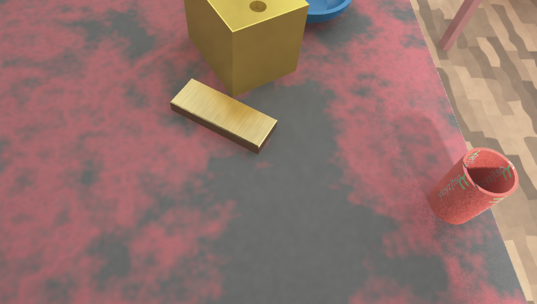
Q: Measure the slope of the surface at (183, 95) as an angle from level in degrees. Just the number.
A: 0
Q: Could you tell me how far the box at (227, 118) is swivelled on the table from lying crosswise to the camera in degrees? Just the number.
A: 29
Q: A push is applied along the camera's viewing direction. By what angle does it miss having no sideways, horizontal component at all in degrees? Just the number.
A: 31
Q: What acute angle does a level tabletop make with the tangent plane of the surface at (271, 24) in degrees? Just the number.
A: 90
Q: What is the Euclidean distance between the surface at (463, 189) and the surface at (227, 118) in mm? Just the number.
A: 171
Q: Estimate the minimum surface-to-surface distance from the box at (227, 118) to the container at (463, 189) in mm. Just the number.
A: 127
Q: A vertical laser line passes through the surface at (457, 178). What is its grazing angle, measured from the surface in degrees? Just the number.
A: 1
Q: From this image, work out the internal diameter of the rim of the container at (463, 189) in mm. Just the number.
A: 31
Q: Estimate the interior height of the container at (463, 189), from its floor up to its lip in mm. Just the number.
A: 49
